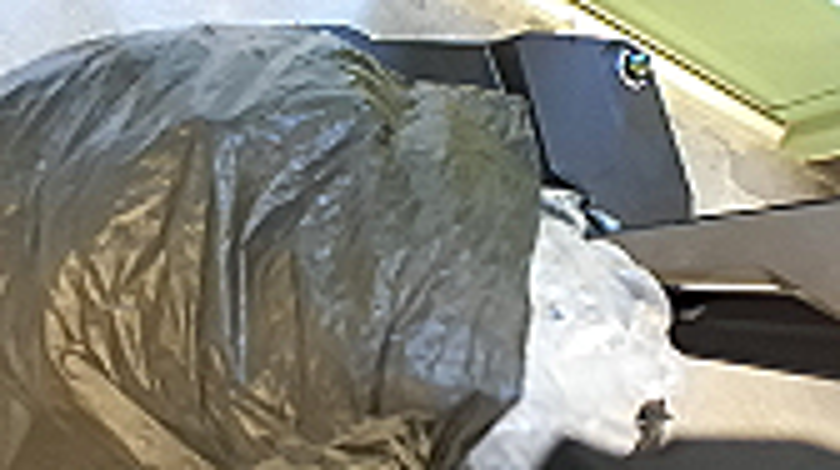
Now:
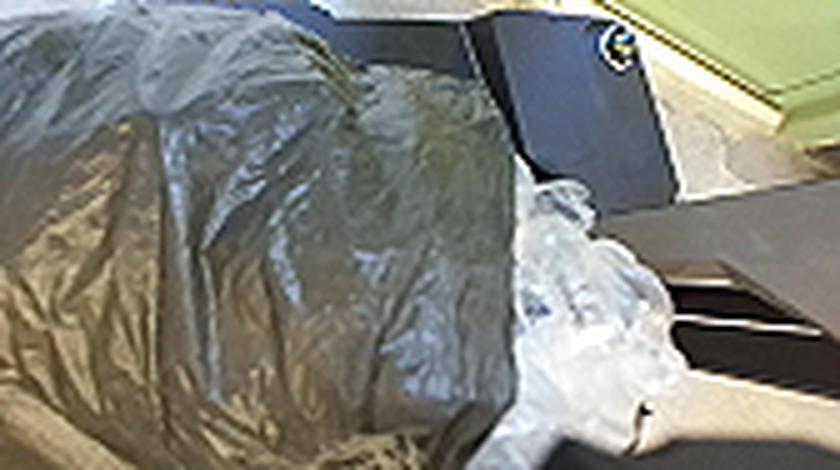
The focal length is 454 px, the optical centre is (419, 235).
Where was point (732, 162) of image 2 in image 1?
[737, 176]
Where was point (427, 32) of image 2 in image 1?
[456, 54]
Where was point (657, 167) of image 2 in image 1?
[673, 183]
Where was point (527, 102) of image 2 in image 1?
[550, 120]
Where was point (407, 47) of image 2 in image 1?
[437, 68]
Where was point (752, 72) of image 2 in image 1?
[755, 87]
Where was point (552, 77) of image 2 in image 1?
[573, 96]
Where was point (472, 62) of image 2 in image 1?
[497, 83]
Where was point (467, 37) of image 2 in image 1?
[492, 59]
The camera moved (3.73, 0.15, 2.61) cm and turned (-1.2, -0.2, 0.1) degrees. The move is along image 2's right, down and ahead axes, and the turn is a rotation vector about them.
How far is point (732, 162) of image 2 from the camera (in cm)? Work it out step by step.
Match in image 1: (737, 176)
Lens distortion: small
Without the rotation = (737, 176) rotated by (1.2, 0.2, -0.1) degrees = (740, 166)
Disparity in x = 740 - 732 = 8 px, too small to triangulate
Estimated depth: about 104.8 cm
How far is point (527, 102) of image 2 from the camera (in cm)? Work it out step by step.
Match in image 1: (550, 120)
Lens distortion: small
Without the rotation = (550, 120) rotated by (1.2, 0.2, -0.1) degrees = (552, 109)
Disparity in x = 552 - 527 = 25 px
Pixels from centre = 552 - 419 = 133 px
Depth = (focal length * move right - pixels from centre * move ahead) / disparity = (454 * 3.73 - 133 * 2.61) / 25 = (1693.42 - 347.13) / 25 = 1346.29 / 25 = 53.9 cm
